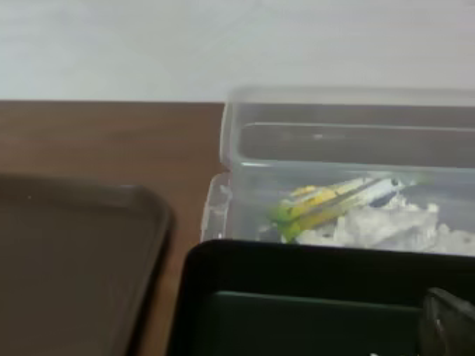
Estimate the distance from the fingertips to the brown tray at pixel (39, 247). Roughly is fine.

30 cm

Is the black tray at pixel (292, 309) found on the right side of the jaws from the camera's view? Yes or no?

yes

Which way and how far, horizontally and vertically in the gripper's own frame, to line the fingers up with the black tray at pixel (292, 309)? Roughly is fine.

right 7 cm, down 15 cm

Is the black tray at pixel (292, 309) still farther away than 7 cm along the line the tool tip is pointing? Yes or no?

yes

